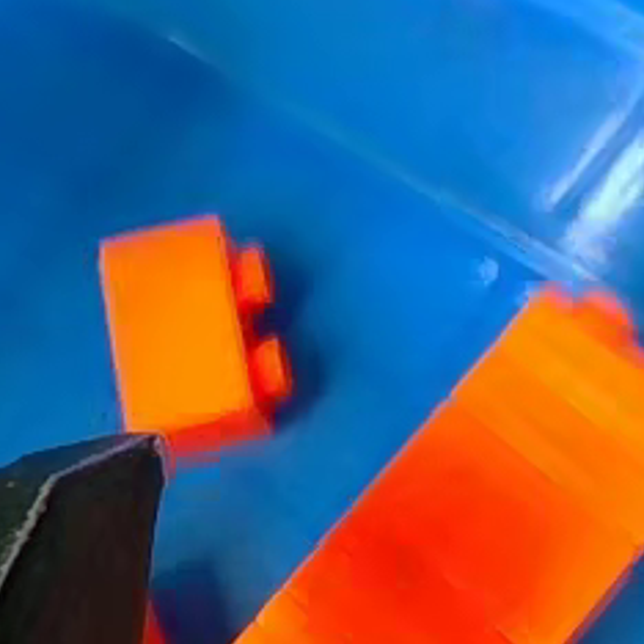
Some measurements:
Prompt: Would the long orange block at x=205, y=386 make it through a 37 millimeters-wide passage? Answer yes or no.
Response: Yes

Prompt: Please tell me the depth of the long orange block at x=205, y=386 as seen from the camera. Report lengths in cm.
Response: Somewhere near 15.4 centimeters.

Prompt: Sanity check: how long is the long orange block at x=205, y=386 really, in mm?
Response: I'd say 33 millimeters.

